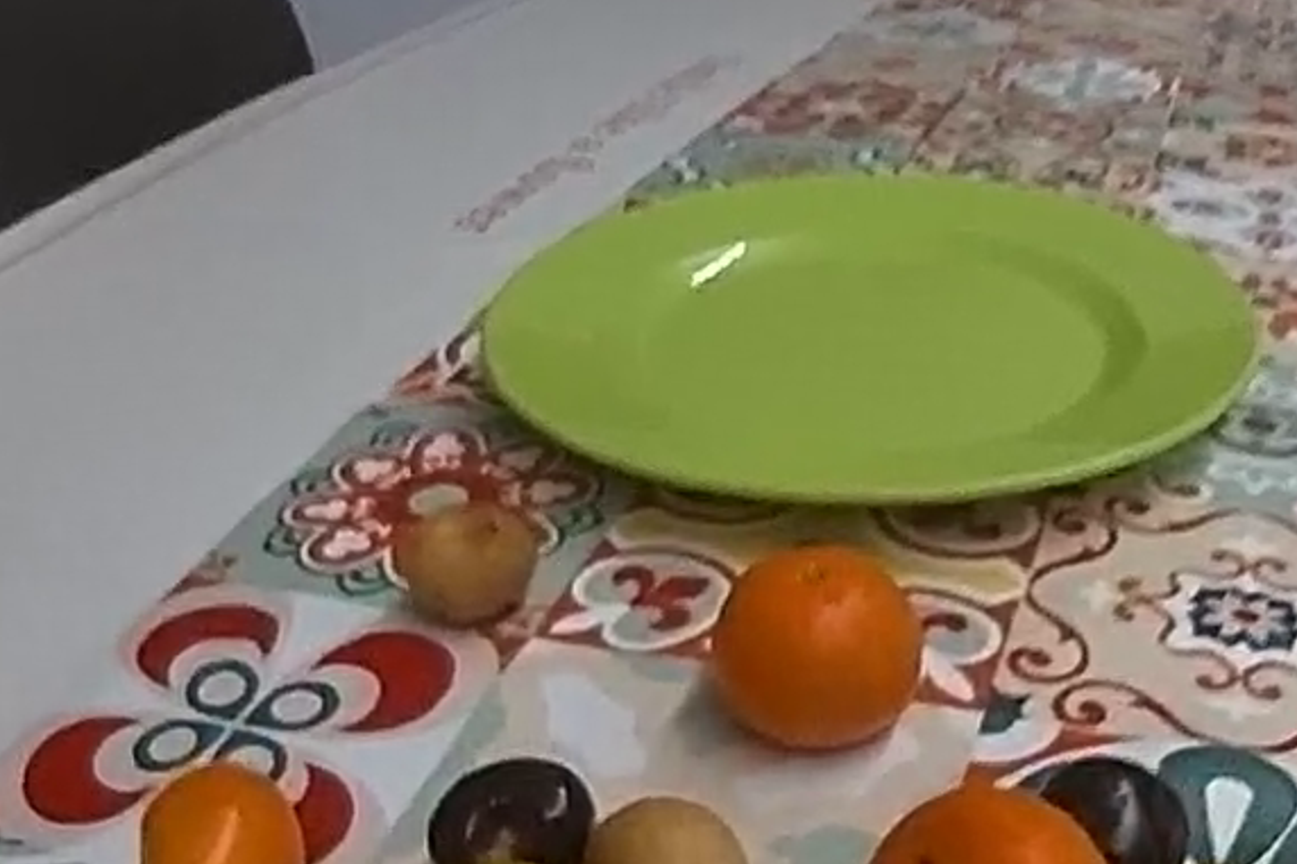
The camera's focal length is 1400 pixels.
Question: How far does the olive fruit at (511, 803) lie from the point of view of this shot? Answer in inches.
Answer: I'd say 8.9 in.

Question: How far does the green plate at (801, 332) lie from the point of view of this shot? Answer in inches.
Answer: I'd say 16.1 in.

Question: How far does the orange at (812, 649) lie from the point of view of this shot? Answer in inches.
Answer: I'd say 9.9 in.

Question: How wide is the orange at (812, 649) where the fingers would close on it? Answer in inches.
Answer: 1.5 in, roughly.

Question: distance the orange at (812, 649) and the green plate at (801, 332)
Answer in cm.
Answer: approx 18.3 cm

